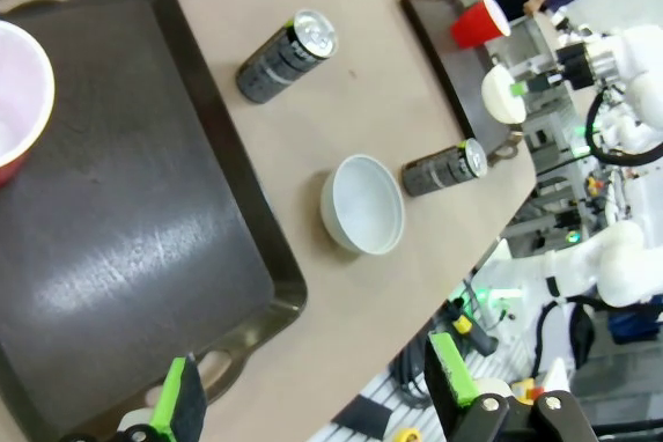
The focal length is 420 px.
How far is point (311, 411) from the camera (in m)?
0.394
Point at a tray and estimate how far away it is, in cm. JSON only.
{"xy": [132, 251], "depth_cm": 32.7}
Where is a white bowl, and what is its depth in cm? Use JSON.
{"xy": [363, 211], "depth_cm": 50.3}
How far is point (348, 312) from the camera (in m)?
0.460
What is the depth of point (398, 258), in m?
0.536
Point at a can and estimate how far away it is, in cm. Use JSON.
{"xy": [304, 42], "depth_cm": 35.7}
